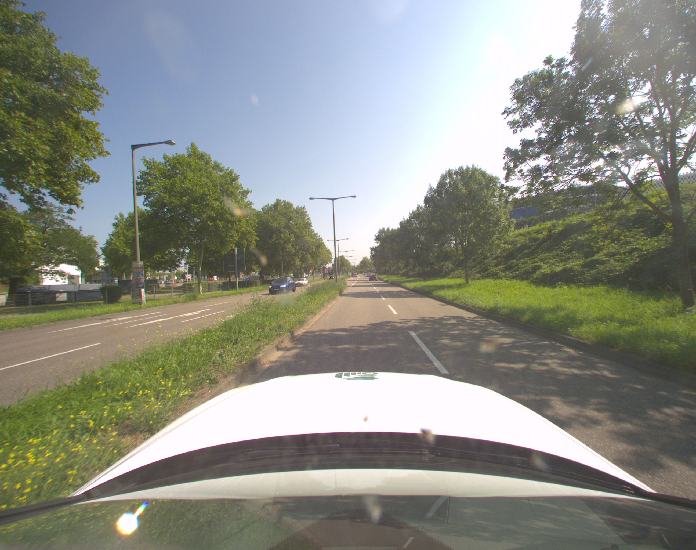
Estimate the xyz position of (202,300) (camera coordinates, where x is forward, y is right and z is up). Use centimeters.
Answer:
(2065, -1192, -211)

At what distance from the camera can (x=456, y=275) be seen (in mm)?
30172

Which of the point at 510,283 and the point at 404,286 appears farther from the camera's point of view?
the point at 404,286

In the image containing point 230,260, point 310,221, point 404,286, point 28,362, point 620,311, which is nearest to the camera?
point 28,362

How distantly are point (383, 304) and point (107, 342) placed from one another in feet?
33.7

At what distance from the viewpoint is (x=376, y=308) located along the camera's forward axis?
37.7 feet

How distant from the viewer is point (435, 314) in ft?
31.3

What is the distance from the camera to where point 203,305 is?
53.5 ft

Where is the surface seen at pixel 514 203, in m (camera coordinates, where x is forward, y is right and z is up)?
(9.64, 5.99, 2.55)

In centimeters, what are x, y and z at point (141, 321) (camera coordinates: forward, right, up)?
(1045, -849, -192)

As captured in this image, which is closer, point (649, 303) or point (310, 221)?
point (649, 303)

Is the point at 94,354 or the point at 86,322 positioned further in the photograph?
the point at 86,322

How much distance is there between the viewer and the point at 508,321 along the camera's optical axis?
7750 mm

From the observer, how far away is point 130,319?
1154 cm

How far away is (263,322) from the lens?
22.6 feet

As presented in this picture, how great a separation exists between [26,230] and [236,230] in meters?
11.5

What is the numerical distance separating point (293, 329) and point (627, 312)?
9211mm

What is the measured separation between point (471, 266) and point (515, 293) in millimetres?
20128

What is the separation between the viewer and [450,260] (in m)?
40.4

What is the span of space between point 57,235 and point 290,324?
3078 centimetres

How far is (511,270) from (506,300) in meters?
13.7

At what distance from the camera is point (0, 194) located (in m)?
10.2

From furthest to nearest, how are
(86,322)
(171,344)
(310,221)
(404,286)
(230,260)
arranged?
(310,221) → (230,260) → (404,286) → (86,322) → (171,344)
